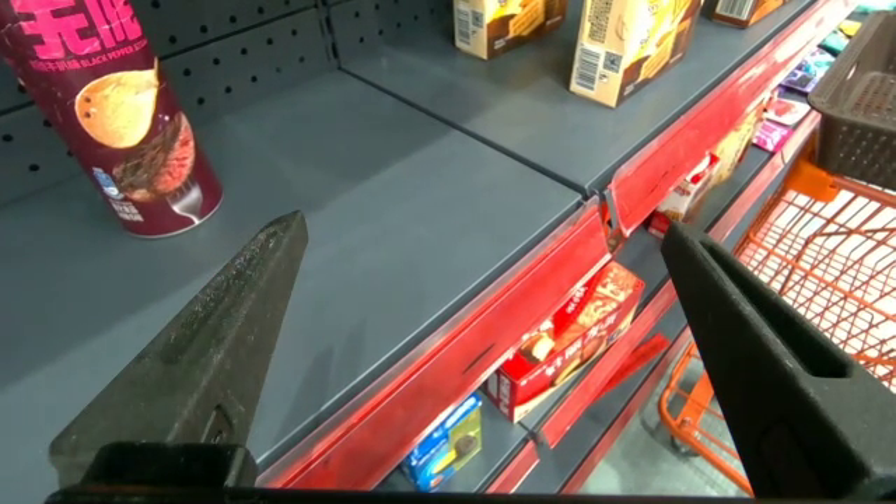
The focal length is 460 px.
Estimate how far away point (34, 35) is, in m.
0.202
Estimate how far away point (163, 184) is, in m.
0.262
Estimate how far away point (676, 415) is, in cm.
98.7
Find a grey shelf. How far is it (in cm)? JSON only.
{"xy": [419, 210], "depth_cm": 28.3}
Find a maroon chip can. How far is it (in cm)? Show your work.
Pixel: (126, 126)
Opposite edges: (58, 132), (164, 79)
Size in pixels = √((164 - 58)² + (132 - 79)²) = 119 px
Physical size ≈ 5.8 cm
Depth = focal length × physical size / size in pixels = 460 × 5.8 / 119 = 22.4 cm
